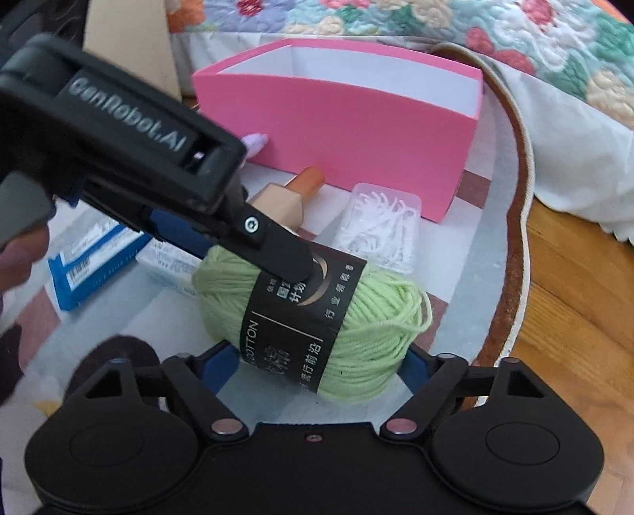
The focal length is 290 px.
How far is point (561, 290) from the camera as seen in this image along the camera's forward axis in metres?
0.217

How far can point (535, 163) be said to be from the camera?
276 millimetres

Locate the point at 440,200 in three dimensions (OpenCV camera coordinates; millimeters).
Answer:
(109, -63, 233)

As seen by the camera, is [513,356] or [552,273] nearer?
[513,356]

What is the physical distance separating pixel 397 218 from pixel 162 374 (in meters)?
0.191

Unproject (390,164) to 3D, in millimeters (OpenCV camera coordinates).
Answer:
(64, -92, 232)

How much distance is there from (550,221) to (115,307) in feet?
1.548

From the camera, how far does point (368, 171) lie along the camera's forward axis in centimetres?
24.9

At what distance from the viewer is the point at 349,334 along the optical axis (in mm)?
108

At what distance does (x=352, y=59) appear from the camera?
33.5cm

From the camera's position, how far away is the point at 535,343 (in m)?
0.186

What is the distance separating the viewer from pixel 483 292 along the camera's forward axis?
21.1 centimetres

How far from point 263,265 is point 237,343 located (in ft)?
0.139

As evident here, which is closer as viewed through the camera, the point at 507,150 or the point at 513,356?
the point at 513,356

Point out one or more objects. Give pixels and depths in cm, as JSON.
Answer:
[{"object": "pink box", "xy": [357, 139], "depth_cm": 22.8}]

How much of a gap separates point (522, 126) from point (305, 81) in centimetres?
26.7

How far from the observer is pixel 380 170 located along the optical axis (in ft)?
0.795

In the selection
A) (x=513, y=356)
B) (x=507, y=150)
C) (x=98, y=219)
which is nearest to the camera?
(x=513, y=356)
